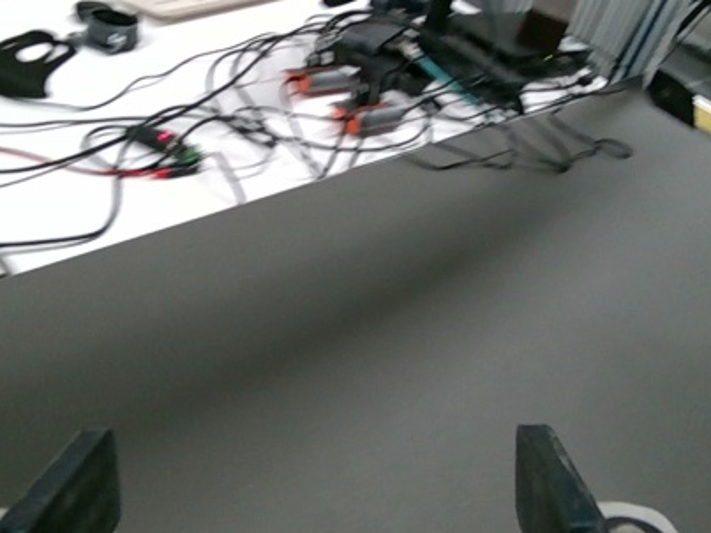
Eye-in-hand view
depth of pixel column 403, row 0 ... 126.3 centimeters
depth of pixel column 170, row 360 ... 55.9 centimeters
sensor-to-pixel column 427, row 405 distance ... 59.2 centimeters
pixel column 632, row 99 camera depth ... 129.1 centimeters
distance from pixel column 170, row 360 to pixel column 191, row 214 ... 19.7 centimeters
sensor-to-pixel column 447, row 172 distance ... 89.9 centimeters
